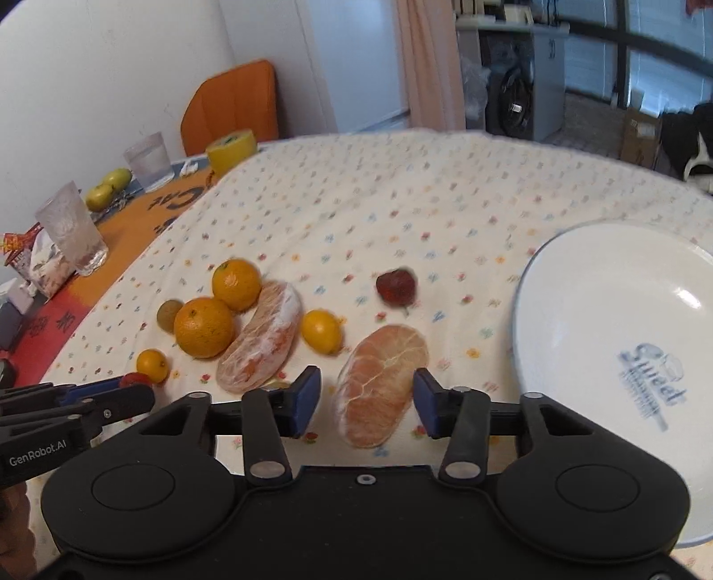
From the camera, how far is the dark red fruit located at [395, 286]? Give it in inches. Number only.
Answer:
8.2
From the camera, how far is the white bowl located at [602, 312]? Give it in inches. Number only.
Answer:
6.7
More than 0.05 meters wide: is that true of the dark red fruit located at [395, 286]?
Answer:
No
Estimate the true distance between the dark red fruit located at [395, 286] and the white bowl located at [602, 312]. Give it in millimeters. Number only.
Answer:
135
